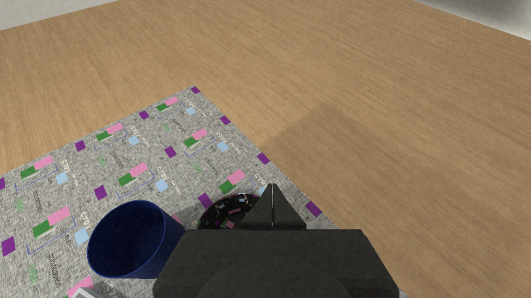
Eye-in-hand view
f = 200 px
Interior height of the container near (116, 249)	148 mm
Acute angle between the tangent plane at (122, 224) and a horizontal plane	89 degrees
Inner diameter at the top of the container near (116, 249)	135 mm
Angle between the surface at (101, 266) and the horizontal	89 degrees
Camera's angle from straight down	34 degrees
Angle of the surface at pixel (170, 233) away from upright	1 degree
